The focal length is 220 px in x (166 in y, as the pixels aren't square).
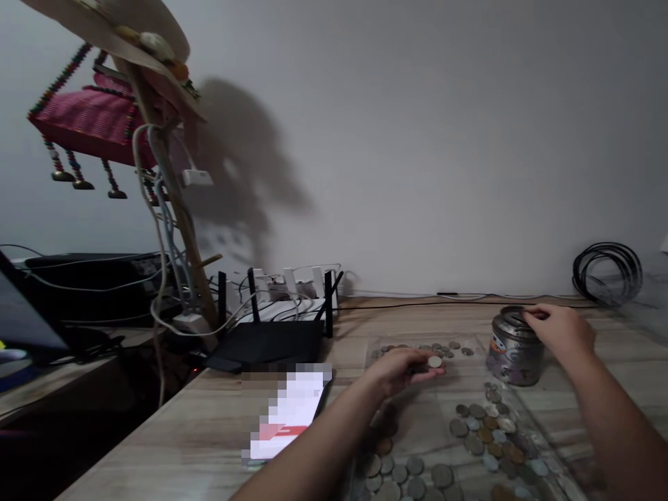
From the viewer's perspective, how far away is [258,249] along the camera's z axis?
0.82 metres

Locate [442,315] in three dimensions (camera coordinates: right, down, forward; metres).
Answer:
(0.313, 0.255, 0.588)

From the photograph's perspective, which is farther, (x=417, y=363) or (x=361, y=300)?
(x=361, y=300)

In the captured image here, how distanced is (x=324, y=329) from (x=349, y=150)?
1949 mm

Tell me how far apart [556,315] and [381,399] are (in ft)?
0.99

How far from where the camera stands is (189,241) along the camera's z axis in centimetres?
67.6

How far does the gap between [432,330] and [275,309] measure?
0.44 m

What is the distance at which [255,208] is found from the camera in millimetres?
762

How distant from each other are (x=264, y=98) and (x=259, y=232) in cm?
195.9

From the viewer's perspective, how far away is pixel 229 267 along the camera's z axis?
2.874 feet

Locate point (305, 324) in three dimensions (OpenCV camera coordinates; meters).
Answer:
(-0.064, 0.253, 0.616)

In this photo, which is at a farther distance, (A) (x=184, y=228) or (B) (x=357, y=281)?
(B) (x=357, y=281)

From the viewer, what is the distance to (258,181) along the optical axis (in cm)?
72.9

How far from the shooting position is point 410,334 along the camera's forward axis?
525 mm

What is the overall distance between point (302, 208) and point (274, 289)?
1.122ft

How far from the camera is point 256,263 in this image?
0.84m

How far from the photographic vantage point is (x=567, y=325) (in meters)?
0.24

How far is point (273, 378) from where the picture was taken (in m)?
0.48

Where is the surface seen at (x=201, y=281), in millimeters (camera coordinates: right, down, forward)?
(-337, 109, 727)

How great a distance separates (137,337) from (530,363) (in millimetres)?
936
